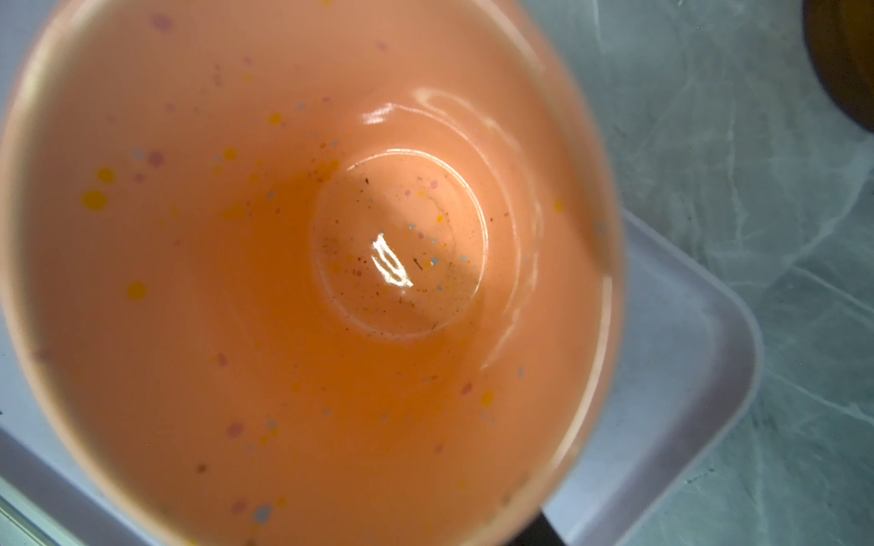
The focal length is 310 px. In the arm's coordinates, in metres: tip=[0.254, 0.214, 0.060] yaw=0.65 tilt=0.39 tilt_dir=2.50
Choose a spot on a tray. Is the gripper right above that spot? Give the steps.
Tray: pixel (687, 374)
Where the gripper would land: (434, 373)
Offset right in the picture ≈ 0.106 m
Offset up in the picture ≈ 0.005 m
Picture right, in the arm's axes = (cos(yaw), sin(yaw)) = (cos(0.65), sin(0.65)) = (0.796, 0.605)
Picture up, in the arm's axes = (-sin(yaw), cos(yaw)) = (-0.605, 0.796)
Move = offset right × picture right + offset up × picture up = 0.106 × (0.796, 0.605) + 0.005 × (-0.605, 0.796) = (0.081, 0.068) m
Goal = tip + move = (0.254, 0.214) + (0.081, 0.068) = (0.335, 0.282) m
Length of the move = √(0.081² + 0.068²) = 0.106 m
Lined up (within 0.02 m)? 0.106 ≥ 0.02, so no
